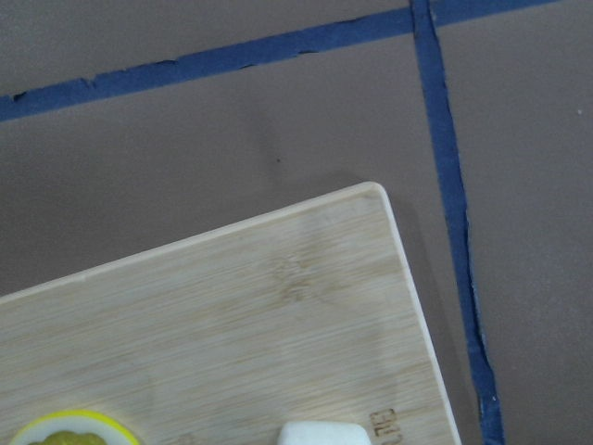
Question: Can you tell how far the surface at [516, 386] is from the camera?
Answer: Roughly 18.1 cm from the viewpoint.

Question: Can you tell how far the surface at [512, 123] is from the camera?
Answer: Roughly 17.2 cm from the viewpoint.

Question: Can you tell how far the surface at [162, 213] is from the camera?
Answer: Roughly 17.6 cm from the viewpoint.

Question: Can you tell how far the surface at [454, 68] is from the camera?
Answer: Roughly 17.0 cm from the viewpoint.

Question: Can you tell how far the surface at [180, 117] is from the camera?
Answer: Roughly 17.2 cm from the viewpoint.

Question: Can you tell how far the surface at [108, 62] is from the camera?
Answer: Roughly 17.0 cm from the viewpoint.

